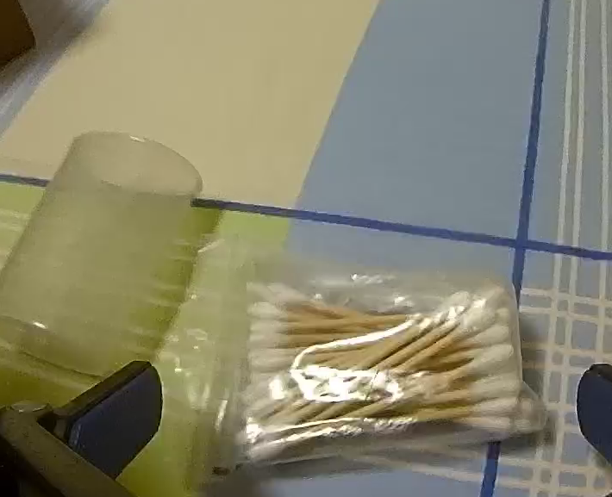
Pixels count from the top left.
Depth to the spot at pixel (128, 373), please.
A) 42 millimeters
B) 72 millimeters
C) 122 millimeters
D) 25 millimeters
C

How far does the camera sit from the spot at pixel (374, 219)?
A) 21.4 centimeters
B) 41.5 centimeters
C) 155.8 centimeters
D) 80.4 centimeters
A

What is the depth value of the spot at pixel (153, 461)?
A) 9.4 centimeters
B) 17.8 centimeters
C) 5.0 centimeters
B

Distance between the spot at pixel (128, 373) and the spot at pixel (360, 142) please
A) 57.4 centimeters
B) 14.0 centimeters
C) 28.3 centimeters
B

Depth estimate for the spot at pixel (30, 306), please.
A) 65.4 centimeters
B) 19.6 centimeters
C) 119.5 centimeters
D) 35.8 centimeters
B

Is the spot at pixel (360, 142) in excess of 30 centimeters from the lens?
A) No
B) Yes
A

